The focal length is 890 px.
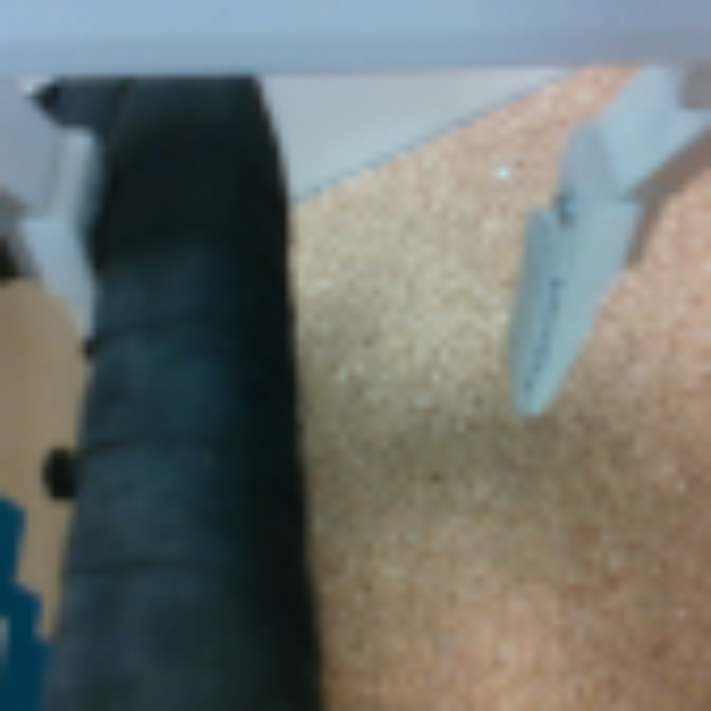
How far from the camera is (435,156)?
360 mm

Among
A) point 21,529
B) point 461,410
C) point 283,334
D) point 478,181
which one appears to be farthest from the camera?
point 478,181

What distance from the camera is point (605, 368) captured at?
271 millimetres

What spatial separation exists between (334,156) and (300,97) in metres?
0.030

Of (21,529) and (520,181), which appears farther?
(520,181)

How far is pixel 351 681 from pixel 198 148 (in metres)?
0.168

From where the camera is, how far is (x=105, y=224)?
0.453 ft

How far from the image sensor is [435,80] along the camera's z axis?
1.153ft

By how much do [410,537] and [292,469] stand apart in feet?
0.541

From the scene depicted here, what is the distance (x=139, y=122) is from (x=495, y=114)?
0.241 metres

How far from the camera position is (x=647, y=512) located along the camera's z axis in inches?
9.48

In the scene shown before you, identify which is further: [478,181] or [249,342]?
[478,181]

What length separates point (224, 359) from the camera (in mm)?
109

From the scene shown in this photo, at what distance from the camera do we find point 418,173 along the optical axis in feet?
1.177

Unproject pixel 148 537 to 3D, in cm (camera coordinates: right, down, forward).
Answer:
(-2.2, 1.9, 9.3)

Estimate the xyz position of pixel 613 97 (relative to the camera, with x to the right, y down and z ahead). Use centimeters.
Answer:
(9.4, -9.7, 33.7)

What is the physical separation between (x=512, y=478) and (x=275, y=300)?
0.157 m

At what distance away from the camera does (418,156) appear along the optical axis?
1.196 feet

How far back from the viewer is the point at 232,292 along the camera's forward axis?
118mm

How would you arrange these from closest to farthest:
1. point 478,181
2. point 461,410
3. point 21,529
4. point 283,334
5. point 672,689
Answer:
point 283,334, point 21,529, point 672,689, point 461,410, point 478,181

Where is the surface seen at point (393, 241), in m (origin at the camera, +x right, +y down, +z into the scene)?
(0.011, -0.044, 0.343)

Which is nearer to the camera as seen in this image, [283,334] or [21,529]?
[283,334]

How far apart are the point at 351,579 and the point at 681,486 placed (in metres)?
0.098
